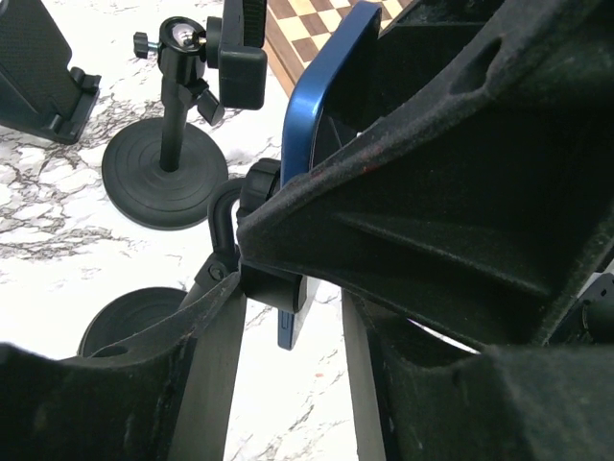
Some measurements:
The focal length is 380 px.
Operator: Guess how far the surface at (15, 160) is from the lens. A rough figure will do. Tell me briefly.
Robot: From where the picture was taken, the surface at (15, 160) is about 12 inches away.
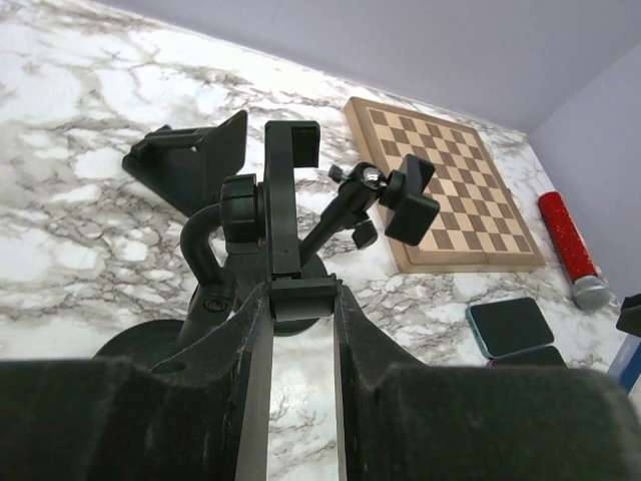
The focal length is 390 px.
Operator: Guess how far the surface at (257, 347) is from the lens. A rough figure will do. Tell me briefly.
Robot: From where the picture was taken, the surface at (257, 347) is about 4 inches away.
